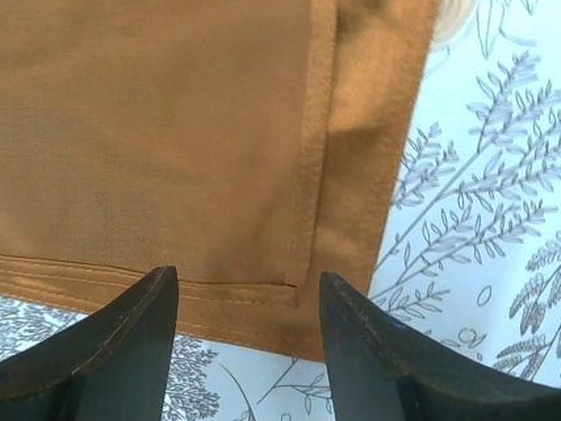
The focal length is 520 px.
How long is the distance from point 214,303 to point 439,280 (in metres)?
0.08

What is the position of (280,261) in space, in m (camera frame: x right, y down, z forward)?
(0.000, 0.019, 0.189)

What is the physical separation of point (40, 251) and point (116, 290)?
0.111ft

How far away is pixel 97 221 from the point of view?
0.19 metres

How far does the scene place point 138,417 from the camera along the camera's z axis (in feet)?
0.34

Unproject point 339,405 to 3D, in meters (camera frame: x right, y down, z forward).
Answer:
(0.013, 0.045, 0.118)

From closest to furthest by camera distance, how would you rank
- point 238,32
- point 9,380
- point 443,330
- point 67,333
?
point 9,380 < point 67,333 < point 238,32 < point 443,330

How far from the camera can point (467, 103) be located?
0.557 feet

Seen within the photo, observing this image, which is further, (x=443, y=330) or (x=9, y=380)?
(x=443, y=330)

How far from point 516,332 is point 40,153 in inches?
7.34

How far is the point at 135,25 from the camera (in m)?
0.17

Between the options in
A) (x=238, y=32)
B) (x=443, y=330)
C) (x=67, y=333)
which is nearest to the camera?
(x=67, y=333)

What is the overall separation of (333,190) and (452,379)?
0.364 feet

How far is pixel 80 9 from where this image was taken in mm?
172

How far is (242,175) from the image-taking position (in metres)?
0.18

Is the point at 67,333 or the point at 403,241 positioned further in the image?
the point at 403,241

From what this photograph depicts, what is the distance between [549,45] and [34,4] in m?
0.17

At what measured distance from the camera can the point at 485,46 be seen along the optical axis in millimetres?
165

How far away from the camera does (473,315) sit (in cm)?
18.9

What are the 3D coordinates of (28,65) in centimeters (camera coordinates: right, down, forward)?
(-9.0, -5.2, 17.8)

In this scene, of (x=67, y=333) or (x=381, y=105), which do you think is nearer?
(x=67, y=333)

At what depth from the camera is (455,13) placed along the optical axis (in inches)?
6.41

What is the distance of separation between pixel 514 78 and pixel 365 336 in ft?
0.37
